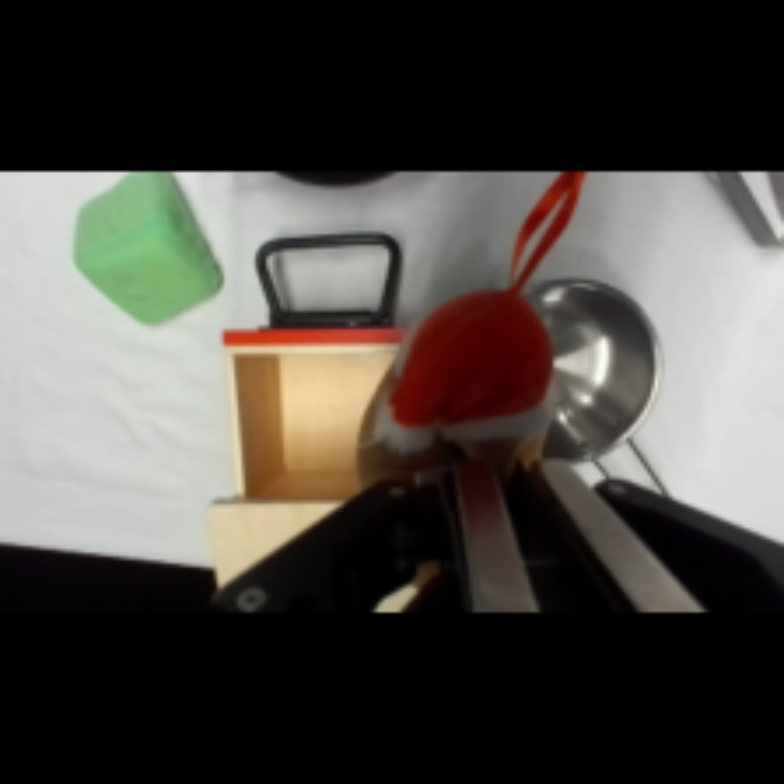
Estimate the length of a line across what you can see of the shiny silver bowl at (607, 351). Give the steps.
Real size ~ 12.1 cm
Edges: (591, 281), (609, 448)
Size in pixels = sqrt((609 - 591)**2 + (448 - 281)**2) = 168 px
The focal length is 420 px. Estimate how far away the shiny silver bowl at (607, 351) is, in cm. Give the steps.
Depth = focal length * real size / size in pixels = 420 * 12.1 / 168 = 30.2 cm
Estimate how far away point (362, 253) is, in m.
0.325
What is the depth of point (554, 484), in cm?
10.2
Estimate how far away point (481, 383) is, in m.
0.136
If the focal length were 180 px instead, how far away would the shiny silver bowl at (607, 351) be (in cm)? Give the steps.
Depth = focal length * real size / size in pixels = 180 * 12.1 / 168 = 13.0 cm
